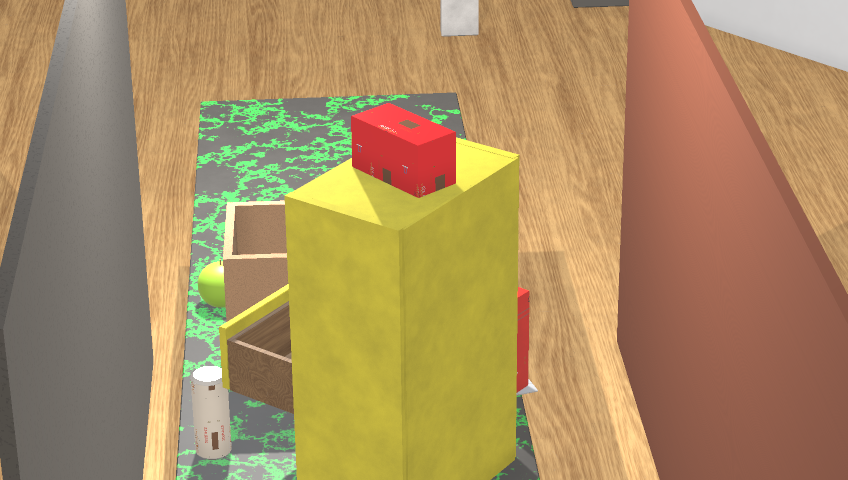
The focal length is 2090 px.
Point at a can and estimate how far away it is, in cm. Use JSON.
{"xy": [210, 413], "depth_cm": 304.3}
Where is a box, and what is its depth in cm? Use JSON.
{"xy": [403, 150], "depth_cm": 273.6}
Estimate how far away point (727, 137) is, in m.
3.35
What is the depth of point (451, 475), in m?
2.93
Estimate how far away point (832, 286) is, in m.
2.74
